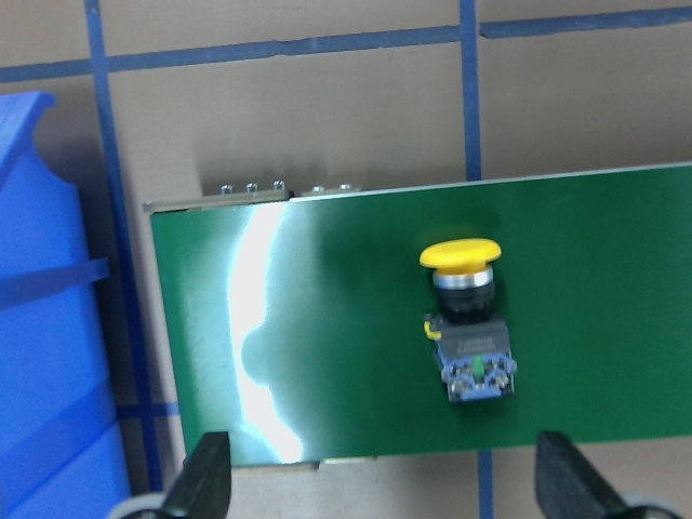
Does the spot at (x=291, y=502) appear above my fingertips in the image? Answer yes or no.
No.
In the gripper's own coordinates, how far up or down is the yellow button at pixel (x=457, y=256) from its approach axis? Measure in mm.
48 mm up.
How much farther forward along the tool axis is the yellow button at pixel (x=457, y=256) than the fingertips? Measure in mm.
105 mm.
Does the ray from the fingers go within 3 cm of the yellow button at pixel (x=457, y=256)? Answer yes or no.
No.
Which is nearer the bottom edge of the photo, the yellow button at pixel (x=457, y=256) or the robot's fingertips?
The robot's fingertips.
